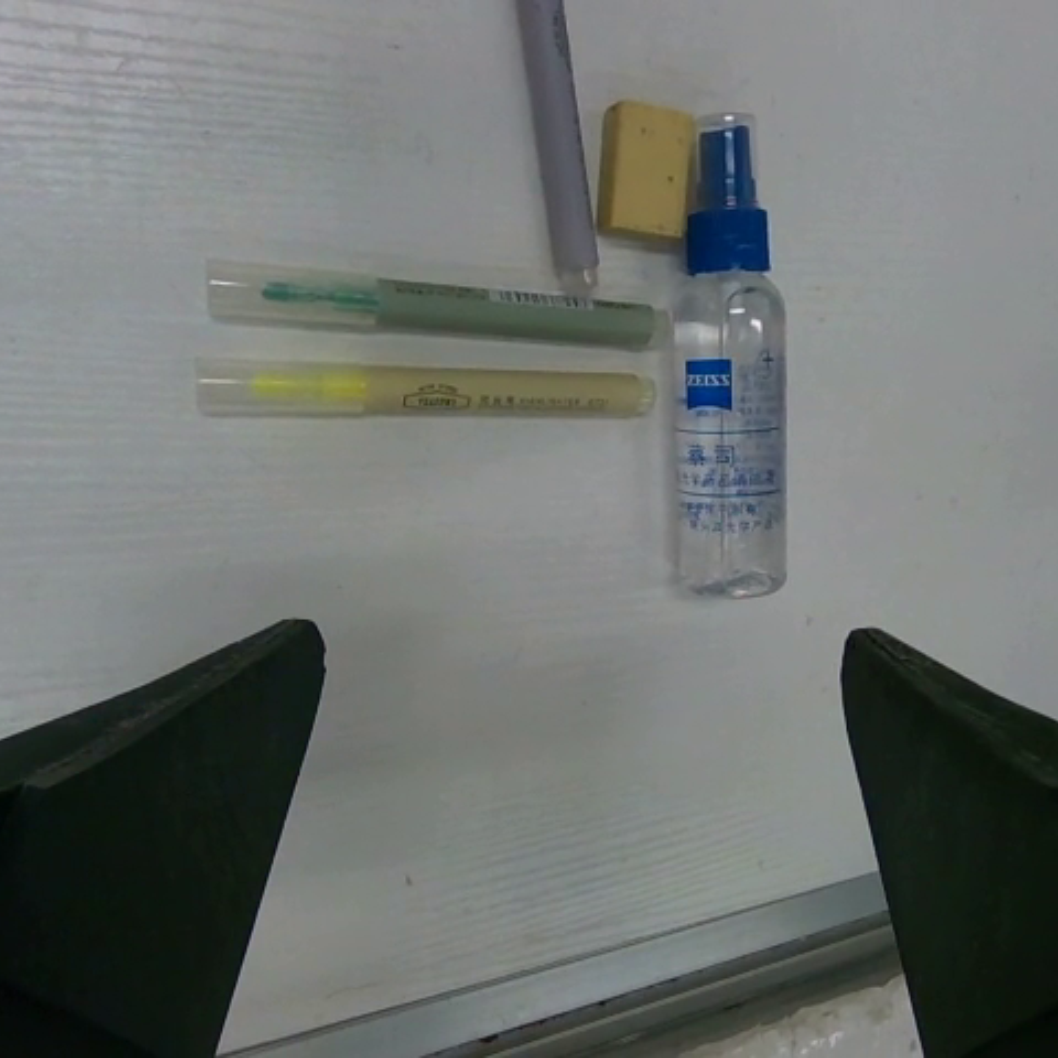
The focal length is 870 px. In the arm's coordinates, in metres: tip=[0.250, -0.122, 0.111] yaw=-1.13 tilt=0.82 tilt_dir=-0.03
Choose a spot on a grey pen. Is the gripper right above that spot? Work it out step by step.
Grey pen: pixel (556, 104)
Going straight down, the gripper lands at: (433, 549)
Error right in the image ~ 0.032 m
Error up in the image ~ 0.114 m
Image right, in the arm's axes = (cos(yaw), sin(yaw)) = (cos(-1.13), sin(-1.13)) = (0.427, -0.904)
Image up, in the arm's axes = (-sin(yaw), cos(yaw)) = (0.904, 0.427)
Move = error right * image right + error up * image up = 0.032 * (0.427, -0.904) + 0.114 * (0.904, 0.427) = (0.117, 0.020) m
Goal = tip + move = (0.250, -0.122) + (0.117, 0.020) = (0.367, -0.102) m
Distance to move = sqrt(0.117**2 + 0.020**2) = 0.119 m
Lined up (within 0.02 m)? 0.119 >= 0.02, so no
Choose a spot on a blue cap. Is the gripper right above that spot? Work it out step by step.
Blue cap: pixel (728, 230)
Going straight down, the gripper lands at: (433, 549)
Error right in the image ~ 0.075 m
Error up in the image ~ 0.084 m
Image right, in the arm's axes = (cos(yaw), sin(yaw)) = (cos(-1.13), sin(-1.13)) = (0.427, -0.904)
Image up, in the arm's axes = (-sin(yaw), cos(yaw)) = (0.904, 0.427)
Move = error right * image right + error up * image up = 0.075 * (0.427, -0.904) + 0.084 * (0.904, 0.427) = (0.108, -0.032) m
Goal = tip + move = (0.250, -0.122) + (0.108, -0.032) = (0.358, -0.154) m
Distance to move = sqrt(0.108**2 + (-0.032)**2) = 0.113 m
Lined up (within 0.02 m)? 0.113 >= 0.02, so no
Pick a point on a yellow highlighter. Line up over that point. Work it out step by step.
Yellow highlighter: pixel (232, 386)
Going straight down, the gripper lands at: (433, 549)
Error right in the image ~ -0.048 m
Error up in the image ~ 0.043 m
Image right, in the arm's axes = (cos(yaw), sin(yaw)) = (cos(-1.13), sin(-1.13)) = (0.427, -0.904)
Image up, in the arm's axes = (-sin(yaw), cos(yaw)) = (0.904, 0.427)
Move = error right * image right + error up * image up = -0.048 * (0.427, -0.904) + 0.043 * (0.904, 0.427) = (0.018, 0.062) m
Goal = tip + move = (0.250, -0.122) + (0.018, 0.062) = (0.268, -0.060) m
Distance to move = sqrt(0.018**2 + 0.062**2) = 0.065 m
Lined up before the move (within 0.02 m)? 0.065 >= 0.02, so no
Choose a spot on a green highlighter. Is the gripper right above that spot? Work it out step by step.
Green highlighter: pixel (243, 292)
Going straight down, the gripper lands at: (433, 549)
Error right in the image ~ -0.044 m
Error up in the image ~ 0.065 m
Image right, in the arm's axes = (cos(yaw), sin(yaw)) = (cos(-1.13), sin(-1.13)) = (0.427, -0.904)
Image up, in the arm's axes = (-sin(yaw), cos(yaw)) = (0.904, 0.427)
Move = error right * image right + error up * image up = -0.044 * (0.427, -0.904) + 0.065 * (0.904, 0.427) = (0.040, 0.068) m
Goal = tip + move = (0.250, -0.122) + (0.040, 0.068) = (0.290, -0.054) m
Distance to move = sqrt(0.040**2 + 0.068**2) = 0.079 m
Lined up (within 0.02 m)? 0.079 >= 0.02, so no
